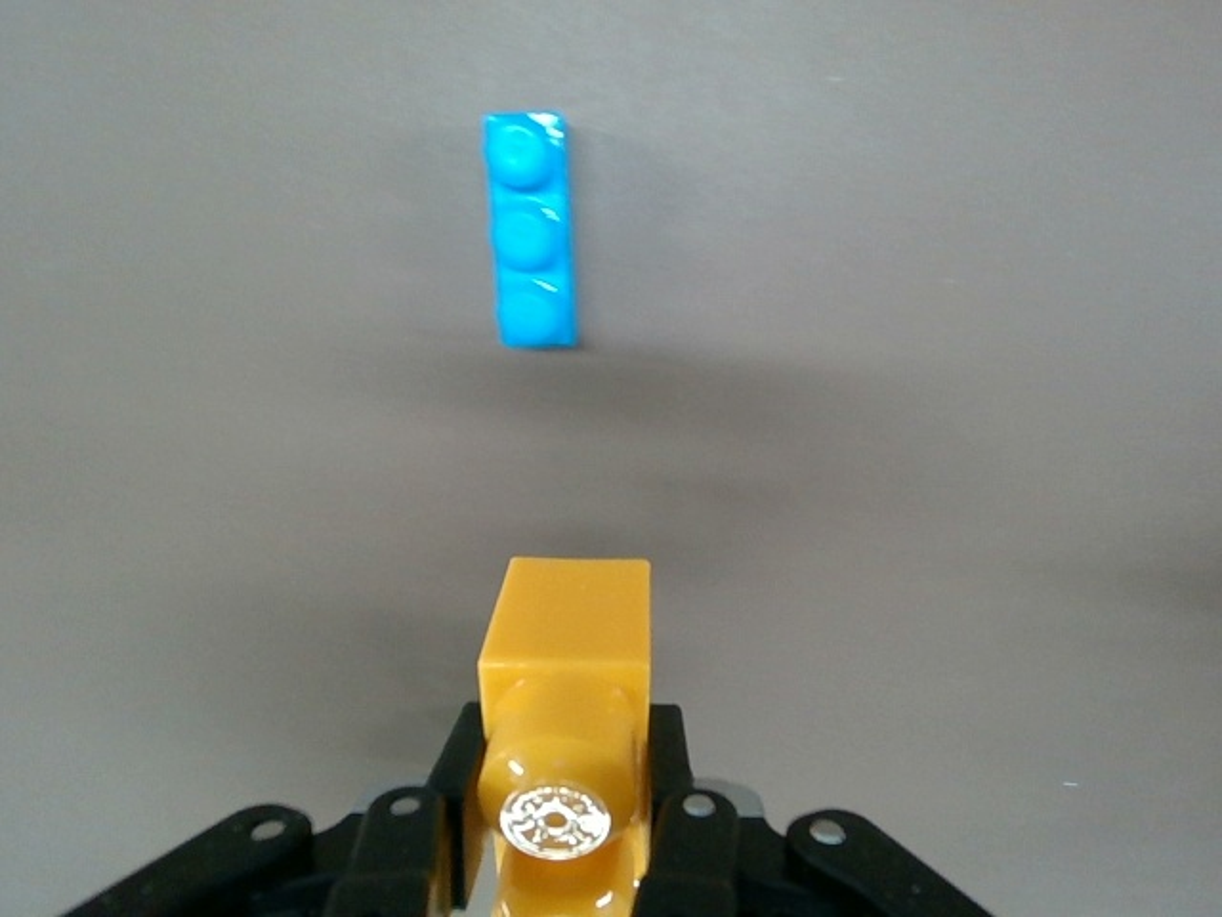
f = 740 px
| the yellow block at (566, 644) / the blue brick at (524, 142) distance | 22.1 cm |
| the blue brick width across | 3.4 cm |
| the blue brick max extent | 9.1 cm |
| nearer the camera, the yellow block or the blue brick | The yellow block |
